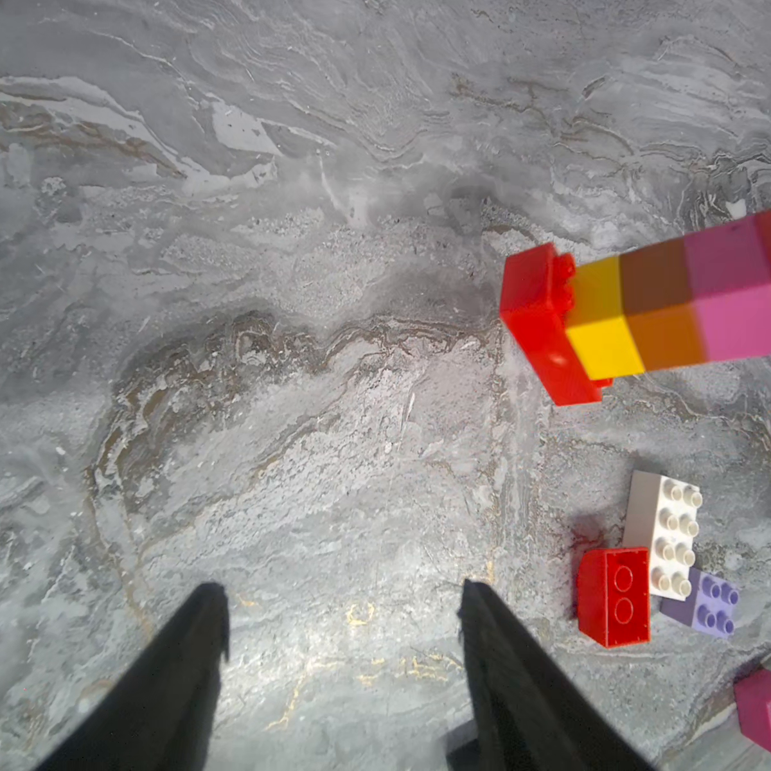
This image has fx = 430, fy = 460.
what's the side-to-side gap from the fingers to the red lego brick at 614,571
[m]
Answer:
right by 0.150
How far away does the pink brick at 738,317 sit from the point where this was shot, in m? Leave out the unit.
Answer:
0.149
Operator question: how far should I jog the arm left/right and up/down to center on the pink brick at 738,317, in m?
Answer:
right by 0.136, up by 0.035
